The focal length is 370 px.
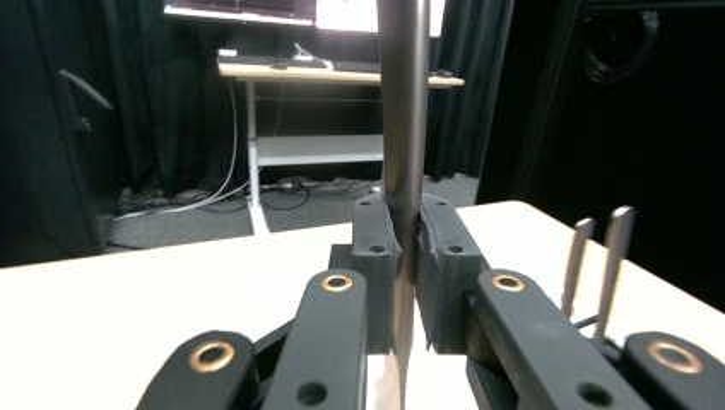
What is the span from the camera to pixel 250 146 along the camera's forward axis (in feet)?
5.67

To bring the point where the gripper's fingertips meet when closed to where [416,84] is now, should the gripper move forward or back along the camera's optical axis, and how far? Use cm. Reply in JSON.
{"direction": "back", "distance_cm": 3.1}

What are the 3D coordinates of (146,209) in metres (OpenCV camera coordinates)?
(-1.067, 0.018, 1.816)

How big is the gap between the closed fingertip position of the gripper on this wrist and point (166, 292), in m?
0.37

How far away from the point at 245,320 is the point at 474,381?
0.34m

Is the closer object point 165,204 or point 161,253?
point 161,253

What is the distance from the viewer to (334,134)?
209.4cm

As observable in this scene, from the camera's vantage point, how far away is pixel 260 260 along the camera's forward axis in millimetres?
467

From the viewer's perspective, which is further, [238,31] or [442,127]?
[442,127]

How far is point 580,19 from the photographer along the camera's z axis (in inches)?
49.85

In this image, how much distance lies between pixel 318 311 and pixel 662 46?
58.21 inches

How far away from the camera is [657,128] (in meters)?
1.12

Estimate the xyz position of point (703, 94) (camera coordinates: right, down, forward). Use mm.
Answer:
(938, -306, 1016)

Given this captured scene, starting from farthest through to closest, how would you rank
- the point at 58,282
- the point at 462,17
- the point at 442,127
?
the point at 442,127 → the point at 462,17 → the point at 58,282

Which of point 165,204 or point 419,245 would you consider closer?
point 419,245

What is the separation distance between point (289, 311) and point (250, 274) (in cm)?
8.3

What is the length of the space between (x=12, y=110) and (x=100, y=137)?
1.486 feet

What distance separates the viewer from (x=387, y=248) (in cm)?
8.1

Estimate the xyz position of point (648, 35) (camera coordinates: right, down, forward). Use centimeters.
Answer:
(88.5, -52.9, 114.0)

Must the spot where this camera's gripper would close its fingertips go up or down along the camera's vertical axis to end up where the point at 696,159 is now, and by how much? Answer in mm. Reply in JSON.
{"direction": "up", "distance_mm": 135}

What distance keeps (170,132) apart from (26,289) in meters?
1.62

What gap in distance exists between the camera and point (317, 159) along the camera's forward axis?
187.6 cm

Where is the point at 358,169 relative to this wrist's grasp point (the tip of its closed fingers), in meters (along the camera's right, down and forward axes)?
(-0.040, -0.231, 2.218)

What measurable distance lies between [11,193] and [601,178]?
1875 millimetres

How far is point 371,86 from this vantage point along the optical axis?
6.719 ft

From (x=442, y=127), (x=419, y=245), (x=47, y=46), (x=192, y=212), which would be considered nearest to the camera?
(x=419, y=245)

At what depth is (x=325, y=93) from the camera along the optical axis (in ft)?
6.51
